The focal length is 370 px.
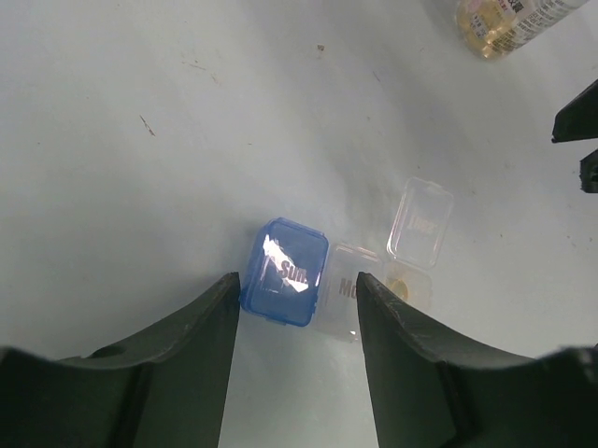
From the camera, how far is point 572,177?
0.27 metres

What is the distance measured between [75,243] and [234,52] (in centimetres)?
11.1

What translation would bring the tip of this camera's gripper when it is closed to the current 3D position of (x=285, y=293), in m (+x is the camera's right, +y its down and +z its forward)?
(-0.004, 0.007, -0.013)

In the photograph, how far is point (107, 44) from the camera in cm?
15.1

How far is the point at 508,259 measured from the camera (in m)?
0.22

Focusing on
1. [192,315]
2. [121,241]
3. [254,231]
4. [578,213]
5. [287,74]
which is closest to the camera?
[192,315]

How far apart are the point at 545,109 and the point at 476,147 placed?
8.7cm

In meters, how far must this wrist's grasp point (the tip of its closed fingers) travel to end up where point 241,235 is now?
0.03

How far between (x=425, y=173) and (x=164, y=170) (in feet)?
0.46

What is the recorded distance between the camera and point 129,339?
8.3 centimetres

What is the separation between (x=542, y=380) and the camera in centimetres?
4.0

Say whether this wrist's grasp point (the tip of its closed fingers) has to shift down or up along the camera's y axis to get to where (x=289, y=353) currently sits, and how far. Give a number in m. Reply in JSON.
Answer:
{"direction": "down", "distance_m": 0.037}

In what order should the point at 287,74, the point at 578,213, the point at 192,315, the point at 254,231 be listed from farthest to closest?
1. the point at 578,213
2. the point at 287,74
3. the point at 254,231
4. the point at 192,315

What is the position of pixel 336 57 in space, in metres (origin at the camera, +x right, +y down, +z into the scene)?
(0.019, -0.092, 0.198)

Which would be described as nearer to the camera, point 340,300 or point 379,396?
point 379,396

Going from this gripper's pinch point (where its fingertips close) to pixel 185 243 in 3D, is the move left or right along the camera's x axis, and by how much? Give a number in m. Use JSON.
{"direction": "left", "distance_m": 0.046}

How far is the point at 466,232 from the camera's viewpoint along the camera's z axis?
212 millimetres

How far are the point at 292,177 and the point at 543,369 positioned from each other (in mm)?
142

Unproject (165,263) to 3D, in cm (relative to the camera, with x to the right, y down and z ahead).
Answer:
(-5.4, 1.4, 14.4)

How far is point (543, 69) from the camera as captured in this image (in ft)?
0.91

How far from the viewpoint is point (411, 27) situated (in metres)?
0.23

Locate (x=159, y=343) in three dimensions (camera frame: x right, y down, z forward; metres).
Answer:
(-0.031, 0.025, 0.079)

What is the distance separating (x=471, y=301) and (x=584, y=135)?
9.8 cm

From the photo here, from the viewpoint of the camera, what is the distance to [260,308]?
13.3cm

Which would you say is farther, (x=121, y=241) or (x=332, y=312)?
(x=332, y=312)

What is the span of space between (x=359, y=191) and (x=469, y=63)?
0.14 metres
